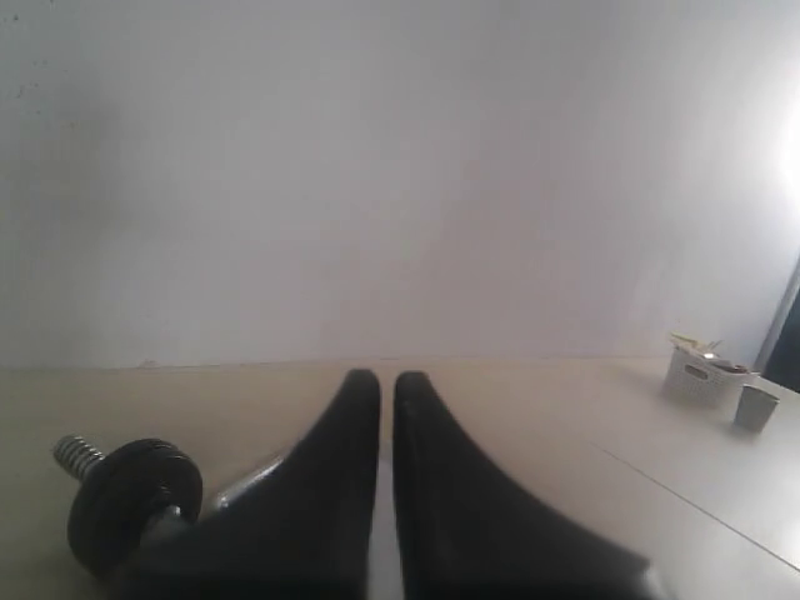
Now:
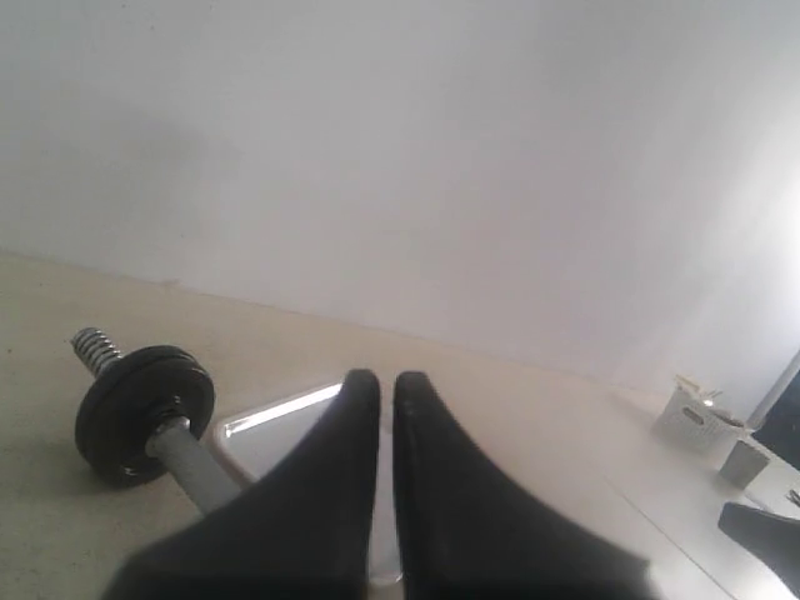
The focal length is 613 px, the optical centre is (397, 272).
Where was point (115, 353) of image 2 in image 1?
[96, 455]
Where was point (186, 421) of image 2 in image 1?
[177, 509]
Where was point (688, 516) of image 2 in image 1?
[706, 475]
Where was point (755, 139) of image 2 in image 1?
[692, 93]
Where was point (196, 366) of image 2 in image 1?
[178, 453]
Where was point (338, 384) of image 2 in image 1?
hidden
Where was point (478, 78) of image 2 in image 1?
[406, 99]
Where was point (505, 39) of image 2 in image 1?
[424, 57]
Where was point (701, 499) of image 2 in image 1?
[718, 453]
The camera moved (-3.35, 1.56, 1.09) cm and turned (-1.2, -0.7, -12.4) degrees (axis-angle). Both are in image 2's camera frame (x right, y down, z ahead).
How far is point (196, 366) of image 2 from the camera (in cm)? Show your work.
Same point in image 1: (178, 453)
Lens distortion: small
With the camera's turn undone = (178, 453) rotated by (1.2, 0.7, 12.4) degrees = (155, 389)
Shift in x = 155 − 196 = -41 px
Pixels from centre = 155 − 397 = -242 px
Depth = (focal length × move right − pixels from centre × move ahead) ÷ shift = (613 × (-3.35) − (-242) × 1.09) ÷ (-41) = (-2053.55 − (-263.78)) ÷ (-41) = -1789.77 ÷ (-41) = 43.7 cm
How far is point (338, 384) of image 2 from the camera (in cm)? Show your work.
Same point in image 1: hidden, so can't triangulate
Depth ≈ 74.6 cm
